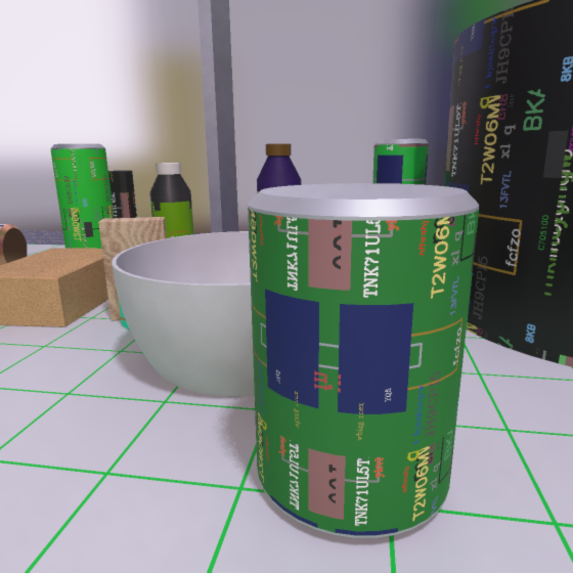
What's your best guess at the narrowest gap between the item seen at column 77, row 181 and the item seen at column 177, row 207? 5.7 centimetres
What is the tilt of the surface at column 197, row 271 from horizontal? 79 degrees
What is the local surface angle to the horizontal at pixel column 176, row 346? 76 degrees
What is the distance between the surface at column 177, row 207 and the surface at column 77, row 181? 12.2 centimetres
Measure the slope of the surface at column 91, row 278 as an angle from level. 90 degrees
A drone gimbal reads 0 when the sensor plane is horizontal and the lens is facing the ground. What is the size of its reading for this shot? 74 degrees
